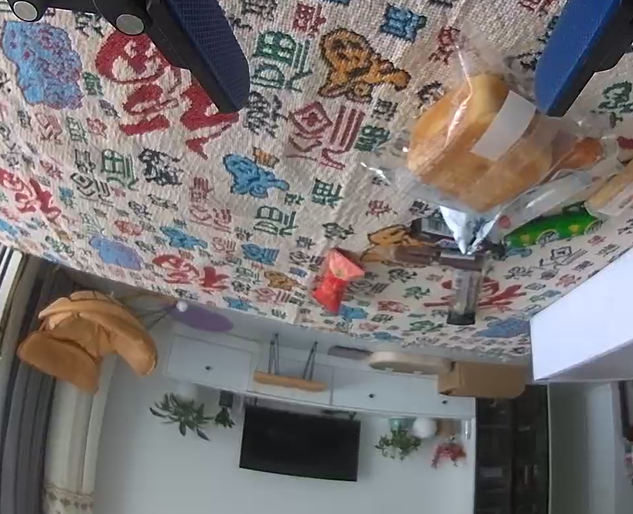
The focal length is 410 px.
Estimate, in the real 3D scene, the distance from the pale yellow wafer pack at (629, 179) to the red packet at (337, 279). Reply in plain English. About 12.4 in apart.
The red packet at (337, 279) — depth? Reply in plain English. Roughly 18.0 in.
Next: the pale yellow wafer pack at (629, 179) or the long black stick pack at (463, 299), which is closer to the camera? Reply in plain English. The pale yellow wafer pack is in front.
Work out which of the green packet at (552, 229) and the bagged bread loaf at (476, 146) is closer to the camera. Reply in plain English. The bagged bread loaf, I think.
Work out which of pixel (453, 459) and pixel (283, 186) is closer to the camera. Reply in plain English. Pixel (283, 186) is closer to the camera.
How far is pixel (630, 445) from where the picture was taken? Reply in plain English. Around 119.6 in.
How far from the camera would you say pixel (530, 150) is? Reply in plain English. Close to 8.1 in.
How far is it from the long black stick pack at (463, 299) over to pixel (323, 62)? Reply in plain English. Around 14.0 in, point to point.
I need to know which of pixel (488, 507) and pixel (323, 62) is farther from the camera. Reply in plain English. Pixel (488, 507) is further.
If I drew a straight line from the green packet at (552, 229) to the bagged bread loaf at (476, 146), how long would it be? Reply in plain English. 6.8 in or so.
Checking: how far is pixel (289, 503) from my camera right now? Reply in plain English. The depth is 102.7 in.
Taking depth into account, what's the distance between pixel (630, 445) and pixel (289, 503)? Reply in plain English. My estimate is 136.2 in.
